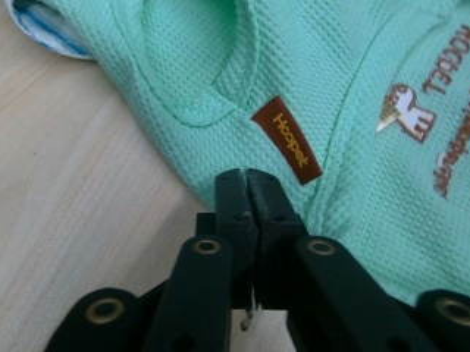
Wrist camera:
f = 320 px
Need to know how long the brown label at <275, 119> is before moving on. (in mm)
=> I make the brown label at <275, 119> about 30 mm.
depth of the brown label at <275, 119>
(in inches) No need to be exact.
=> It's roughly 4 in from the lens.
